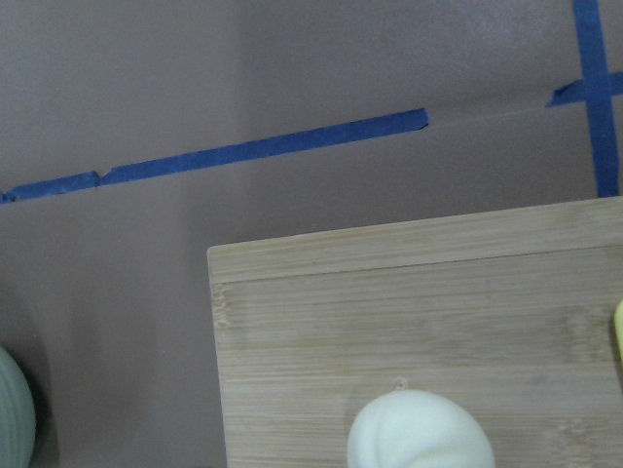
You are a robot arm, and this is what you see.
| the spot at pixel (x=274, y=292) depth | 8.9 in. |
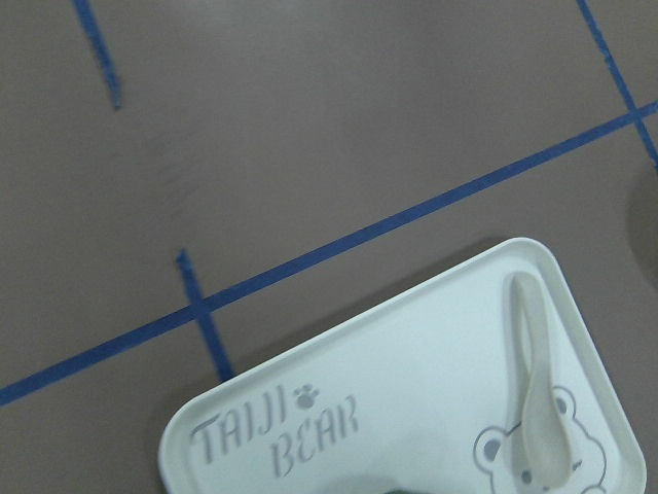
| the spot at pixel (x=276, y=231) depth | 13.1 in. |
